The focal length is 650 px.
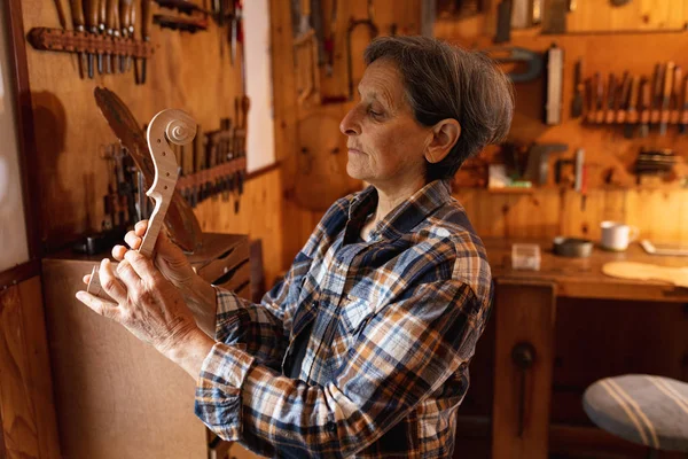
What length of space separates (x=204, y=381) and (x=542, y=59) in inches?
105

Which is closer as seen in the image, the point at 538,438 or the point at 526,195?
the point at 538,438

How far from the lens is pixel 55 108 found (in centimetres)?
163

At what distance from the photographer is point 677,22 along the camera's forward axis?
3068mm

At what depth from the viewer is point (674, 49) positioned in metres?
3.08

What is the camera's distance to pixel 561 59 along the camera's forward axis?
3.14 m

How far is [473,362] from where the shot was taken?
10.6 ft

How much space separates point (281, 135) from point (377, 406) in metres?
2.76

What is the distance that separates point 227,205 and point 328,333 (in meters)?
1.62

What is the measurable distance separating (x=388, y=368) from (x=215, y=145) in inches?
65.5

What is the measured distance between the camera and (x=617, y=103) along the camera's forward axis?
3.13 meters

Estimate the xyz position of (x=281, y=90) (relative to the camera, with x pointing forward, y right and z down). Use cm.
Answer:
(359, -34, -77)

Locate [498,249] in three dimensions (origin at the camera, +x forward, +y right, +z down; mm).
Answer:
(3094, 732, 95)

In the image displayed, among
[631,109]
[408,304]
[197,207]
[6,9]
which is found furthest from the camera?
[631,109]

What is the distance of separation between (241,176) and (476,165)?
4.09ft

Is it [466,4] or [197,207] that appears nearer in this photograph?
[197,207]

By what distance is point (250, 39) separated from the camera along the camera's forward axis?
312 cm

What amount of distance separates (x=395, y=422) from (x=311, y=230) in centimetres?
274

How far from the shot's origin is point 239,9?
112 inches

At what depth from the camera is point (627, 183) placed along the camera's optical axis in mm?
3215

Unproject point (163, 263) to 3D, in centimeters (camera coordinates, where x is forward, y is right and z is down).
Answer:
(125, -35, 6)

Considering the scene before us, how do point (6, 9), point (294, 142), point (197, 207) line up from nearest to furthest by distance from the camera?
point (6, 9) → point (197, 207) → point (294, 142)

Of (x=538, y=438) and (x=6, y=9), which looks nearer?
(x=6, y=9)
